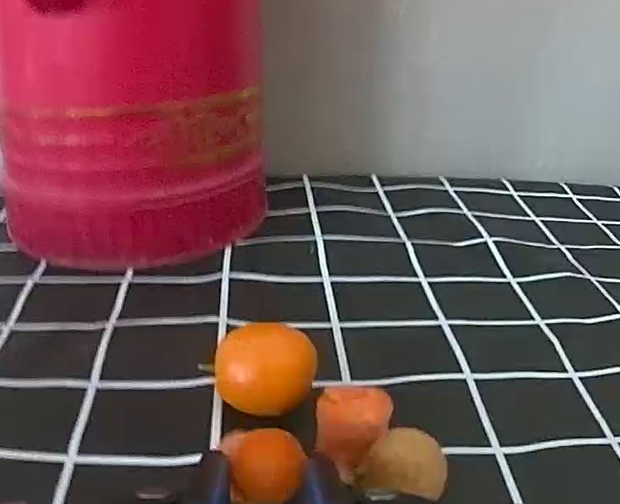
Need the farther of the larger orange fruit at [267, 367] and the red thermos at [125, 11] from the camera.

the red thermos

i need the depth for the table at [582, 291]

11.5 inches

How far is the small orange fruit at [267, 460] away from the table at [582, 291]?

8.4 inches

How far does the small orange fruit at [267, 460] lie from the point of view of this shot?

5.5 inches

Distance from camera: which is greater, the surface at [320, 49] or the pale yellow fruit at [405, 460]?

the surface at [320, 49]

